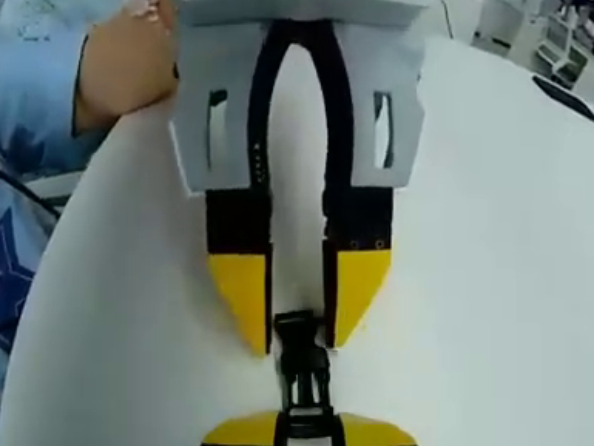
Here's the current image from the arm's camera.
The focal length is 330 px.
**Q: distance between the surface at x=394, y=275 and the surface at x=519, y=227 (centimetres)?**
around 11.3cm

**Estimate the real-world distance between the surface at x=70, y=414 and the surface at x=469, y=119. (in centimetres)**
around 37.1cm

**How far is the surface at x=119, y=292 from the surface at x=170, y=364 (centimetres)?**
around 4.7cm

**Please identify which of the surface at x=170, y=364 and the surface at x=519, y=227 is nearest the camera.**
the surface at x=170, y=364

**How far is the surface at x=119, y=292 from me, looking through this camera (centimetres)?**
around 14.2cm

